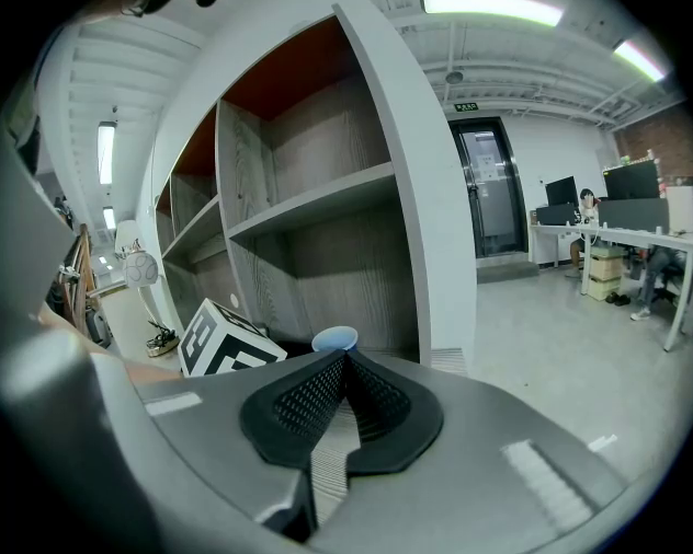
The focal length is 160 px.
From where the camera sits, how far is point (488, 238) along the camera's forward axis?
7.282 ft

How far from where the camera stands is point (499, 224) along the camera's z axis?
2078 mm

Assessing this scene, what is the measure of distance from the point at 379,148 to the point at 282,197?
21.2 centimetres

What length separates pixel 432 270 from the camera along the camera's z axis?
246 millimetres

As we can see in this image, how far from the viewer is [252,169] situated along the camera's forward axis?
25.8cm

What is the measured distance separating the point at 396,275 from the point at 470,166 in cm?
322.0

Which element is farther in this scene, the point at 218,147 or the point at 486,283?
the point at 486,283

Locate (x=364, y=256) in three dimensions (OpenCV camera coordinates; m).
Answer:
(0.031, -0.035, 0.284)

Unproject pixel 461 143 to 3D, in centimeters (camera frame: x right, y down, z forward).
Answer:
(193.5, -224.3, 198.2)

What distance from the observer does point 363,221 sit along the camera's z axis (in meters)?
0.267

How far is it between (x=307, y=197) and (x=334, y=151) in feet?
0.569

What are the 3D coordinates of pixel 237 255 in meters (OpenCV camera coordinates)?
(-0.171, -0.033, 0.232)

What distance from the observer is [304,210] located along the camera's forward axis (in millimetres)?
184

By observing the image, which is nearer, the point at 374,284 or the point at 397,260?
the point at 397,260

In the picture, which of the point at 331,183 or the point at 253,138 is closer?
the point at 331,183

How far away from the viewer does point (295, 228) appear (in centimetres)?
31.2

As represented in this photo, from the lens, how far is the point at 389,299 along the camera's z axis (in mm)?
286

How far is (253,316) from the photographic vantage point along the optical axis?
0.250m

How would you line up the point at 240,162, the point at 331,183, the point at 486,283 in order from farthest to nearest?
the point at 486,283
the point at 240,162
the point at 331,183

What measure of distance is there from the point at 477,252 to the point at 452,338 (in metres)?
2.968

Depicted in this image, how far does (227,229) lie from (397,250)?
0.269m

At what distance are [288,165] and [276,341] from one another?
0.348 meters

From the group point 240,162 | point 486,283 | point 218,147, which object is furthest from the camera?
point 486,283
